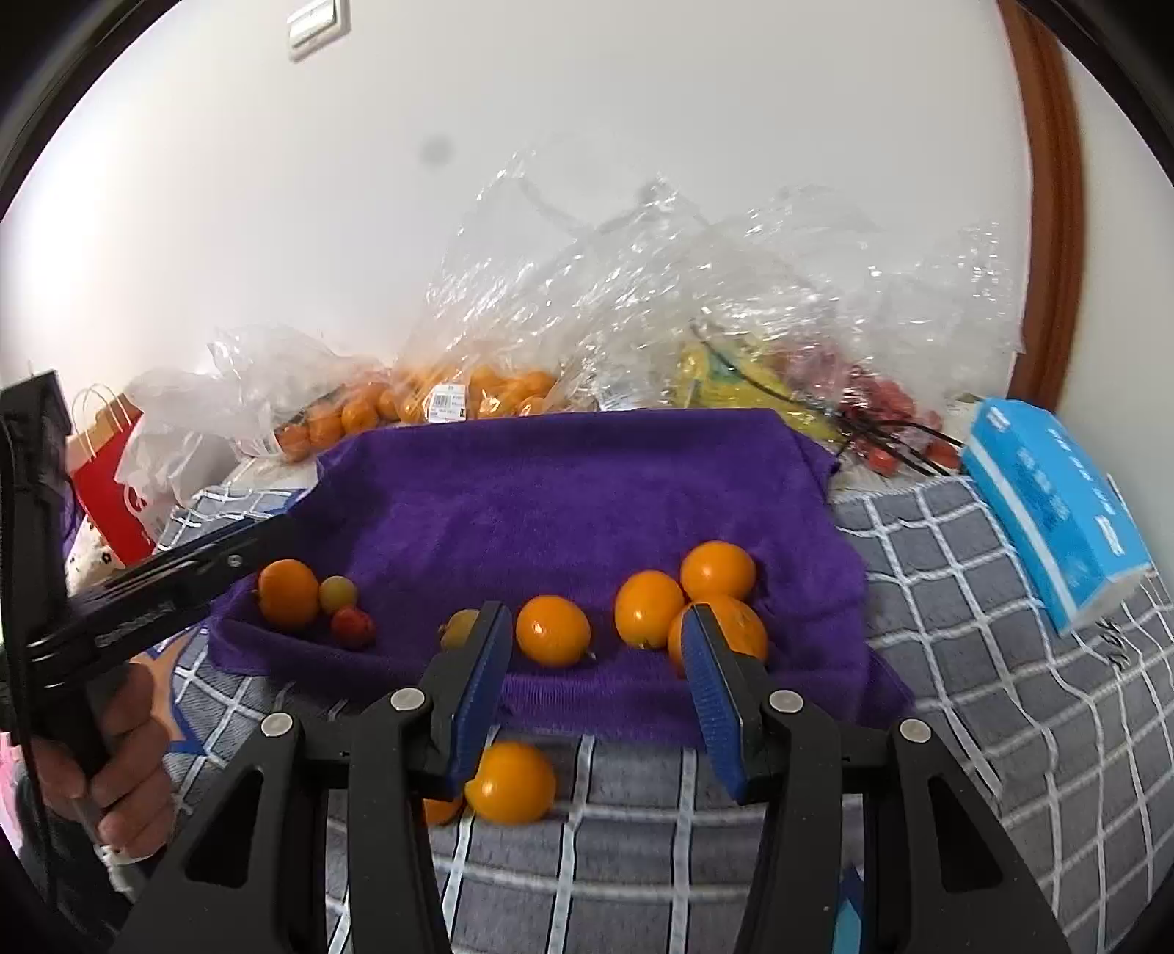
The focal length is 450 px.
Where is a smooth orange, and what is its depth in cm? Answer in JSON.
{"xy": [650, 601], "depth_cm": 19.1}
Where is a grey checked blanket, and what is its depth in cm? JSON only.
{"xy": [642, 859], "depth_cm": 12.6}
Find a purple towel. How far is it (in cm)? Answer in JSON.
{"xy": [446, 518], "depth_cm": 29.3}
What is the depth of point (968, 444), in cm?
23.9
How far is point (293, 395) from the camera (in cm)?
33.6
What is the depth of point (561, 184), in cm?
34.2
